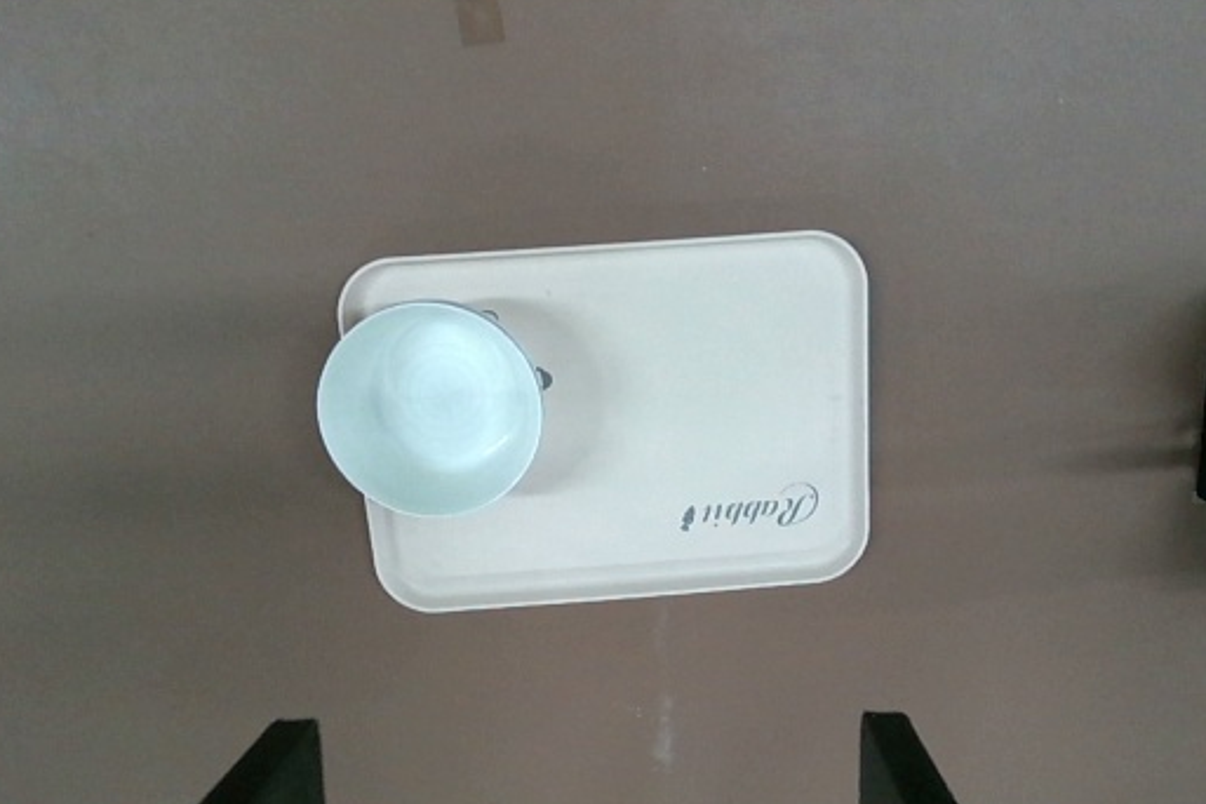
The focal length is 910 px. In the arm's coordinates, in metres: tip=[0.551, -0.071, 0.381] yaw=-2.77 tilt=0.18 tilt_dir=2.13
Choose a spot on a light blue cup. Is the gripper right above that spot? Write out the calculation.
Light blue cup: at (429, 396)
Going straight down, the gripper lands at: (613, 325)
Error right in the image: about -0.106 m
Error up in the image: about -0.034 m
Image right, in the arm's axes = (cos(yaw), sin(yaw)) = (cos(-2.77), sin(-2.77)) = (-0.932, -0.363)
Image up, in the arm's axes = (-sin(yaw), cos(yaw)) = (0.363, -0.932)
Move = error right * image right + error up * image up = -0.106 * (-0.932, -0.363) + (-0.034) * (0.363, -0.932) = (0.086, 0.070) m
Goal = tip + move = (0.551, -0.071) + (0.086, 0.070) = (0.637, -0.001) m
Distance to move = sqrt(0.086^2 + 0.070^2) = 0.111 m
Lined up (within 0.02 m)? 0.111 >= 0.02, so no
